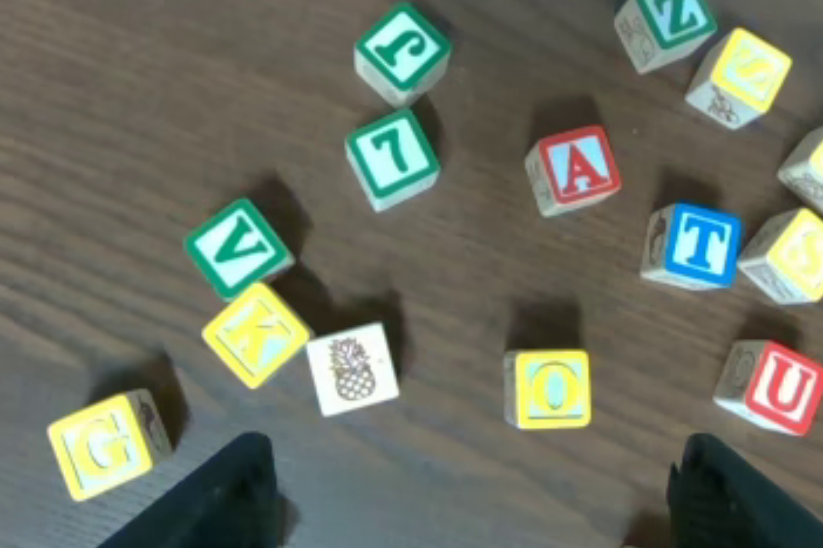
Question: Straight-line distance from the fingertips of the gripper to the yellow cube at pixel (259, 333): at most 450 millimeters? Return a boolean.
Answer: True

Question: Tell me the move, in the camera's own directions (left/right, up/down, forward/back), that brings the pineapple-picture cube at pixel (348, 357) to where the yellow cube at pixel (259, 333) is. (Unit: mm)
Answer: 34 millimeters left / 9 millimeters up / 2 millimeters back.

